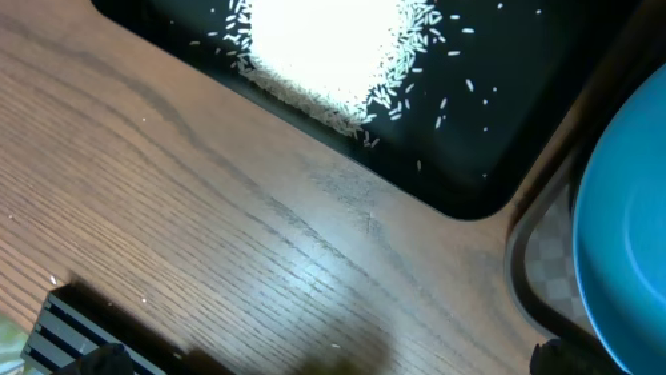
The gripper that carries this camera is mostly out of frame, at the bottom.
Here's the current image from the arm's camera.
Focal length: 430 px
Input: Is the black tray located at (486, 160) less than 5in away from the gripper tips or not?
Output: no
